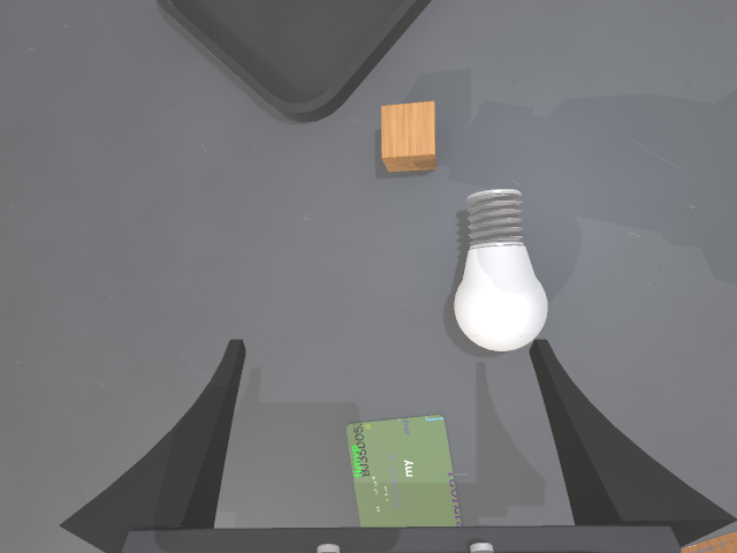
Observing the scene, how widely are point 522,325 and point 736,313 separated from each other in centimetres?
11.1

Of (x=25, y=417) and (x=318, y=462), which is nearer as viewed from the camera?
(x=318, y=462)

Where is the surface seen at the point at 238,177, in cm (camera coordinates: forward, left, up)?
(24.9, 7.7, 5.9)

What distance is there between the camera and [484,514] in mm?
217

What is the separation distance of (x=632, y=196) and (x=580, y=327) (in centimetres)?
7.0

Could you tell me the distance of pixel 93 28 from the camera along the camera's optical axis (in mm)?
271

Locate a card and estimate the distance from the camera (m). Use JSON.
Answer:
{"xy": [403, 472], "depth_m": 0.225}

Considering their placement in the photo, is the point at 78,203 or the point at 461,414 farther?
the point at 78,203

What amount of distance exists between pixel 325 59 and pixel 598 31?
0.473ft

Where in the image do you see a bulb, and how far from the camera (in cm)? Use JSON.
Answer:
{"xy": [499, 277], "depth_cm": 18.3}

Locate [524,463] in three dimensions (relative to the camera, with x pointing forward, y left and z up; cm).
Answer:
(21.4, -8.0, -9.6)

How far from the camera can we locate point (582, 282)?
0.212 meters

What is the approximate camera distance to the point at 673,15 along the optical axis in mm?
208

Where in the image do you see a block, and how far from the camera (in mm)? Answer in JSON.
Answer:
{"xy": [409, 136], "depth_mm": 204}

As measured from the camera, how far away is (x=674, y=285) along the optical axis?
0.669 ft

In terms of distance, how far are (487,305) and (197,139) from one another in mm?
197

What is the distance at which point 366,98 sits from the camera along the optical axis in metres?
0.236

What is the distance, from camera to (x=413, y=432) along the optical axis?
22.4cm

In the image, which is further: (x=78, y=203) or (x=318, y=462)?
(x=78, y=203)

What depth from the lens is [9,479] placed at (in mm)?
273
